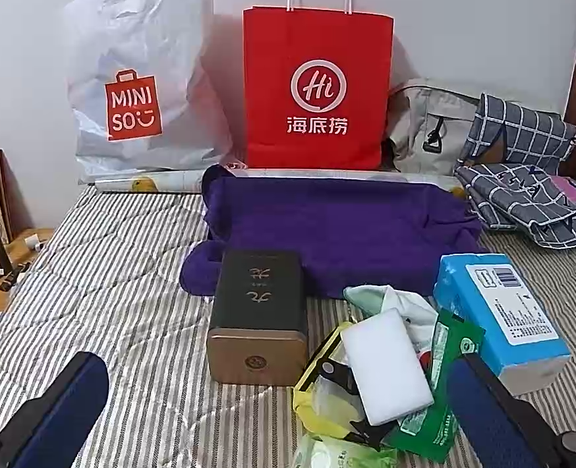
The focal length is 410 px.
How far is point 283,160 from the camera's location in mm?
662

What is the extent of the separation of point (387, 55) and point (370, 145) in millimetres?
154

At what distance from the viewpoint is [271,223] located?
1.790 feet

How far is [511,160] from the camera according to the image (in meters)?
0.626

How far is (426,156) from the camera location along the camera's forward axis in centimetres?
65.6

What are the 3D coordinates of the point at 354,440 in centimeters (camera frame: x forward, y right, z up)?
(28.3, 5.3, -16.0)

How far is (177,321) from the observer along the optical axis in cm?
40.2

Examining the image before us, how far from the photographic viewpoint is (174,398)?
32.5cm

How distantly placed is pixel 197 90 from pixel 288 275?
1.113ft

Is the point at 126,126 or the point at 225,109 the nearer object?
the point at 126,126

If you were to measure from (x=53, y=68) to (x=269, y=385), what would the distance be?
2.291 ft

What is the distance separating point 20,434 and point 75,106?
0.621 meters

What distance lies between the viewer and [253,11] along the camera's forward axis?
531mm

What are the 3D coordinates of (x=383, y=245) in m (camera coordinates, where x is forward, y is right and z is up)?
(0.518, 0.125, -0.015)

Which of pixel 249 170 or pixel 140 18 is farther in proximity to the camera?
pixel 249 170

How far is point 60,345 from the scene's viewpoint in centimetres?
35.7

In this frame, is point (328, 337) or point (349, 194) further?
point (349, 194)

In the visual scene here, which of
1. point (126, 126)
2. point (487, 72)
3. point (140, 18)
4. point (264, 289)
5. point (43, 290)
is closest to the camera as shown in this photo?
point (264, 289)

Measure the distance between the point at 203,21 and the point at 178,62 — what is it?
7.5cm

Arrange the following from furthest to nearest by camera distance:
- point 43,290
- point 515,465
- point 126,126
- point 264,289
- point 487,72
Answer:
point 487,72, point 126,126, point 43,290, point 264,289, point 515,465

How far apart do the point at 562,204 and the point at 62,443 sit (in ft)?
2.329

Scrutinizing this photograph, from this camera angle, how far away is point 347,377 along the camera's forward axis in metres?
0.311

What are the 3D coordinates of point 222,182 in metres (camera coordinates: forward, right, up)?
(0.573, -0.094, 0.074)
